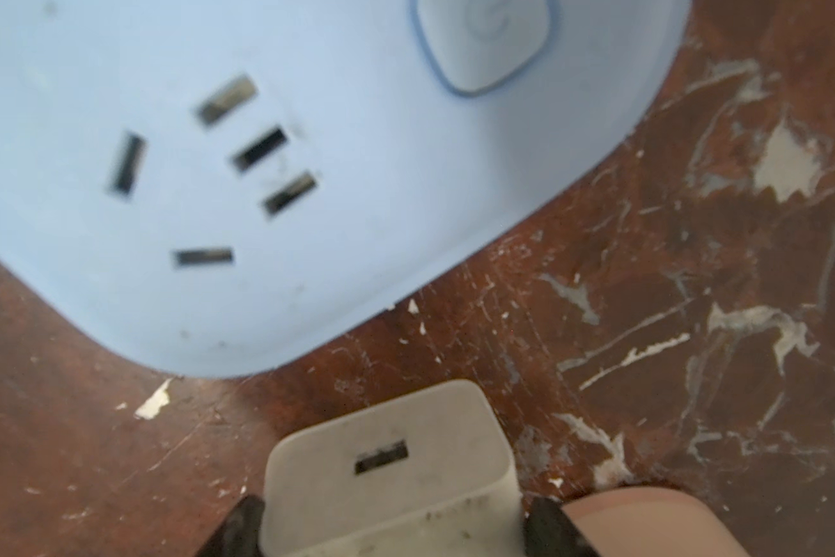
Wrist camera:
**Question:** From the camera's view, does putting your hand on the left side of the charger seen at (x=390, y=514) and pushing move the charger seen at (x=390, y=514) toward the strip seen at (x=257, y=81)?
**Answer:** No

**Question:** If crop_x is updated from the charger seen at (x=390, y=514)'s center x to the strip seen at (x=257, y=81)'s center x, does the crop move toward the right or left?
**Answer:** Left

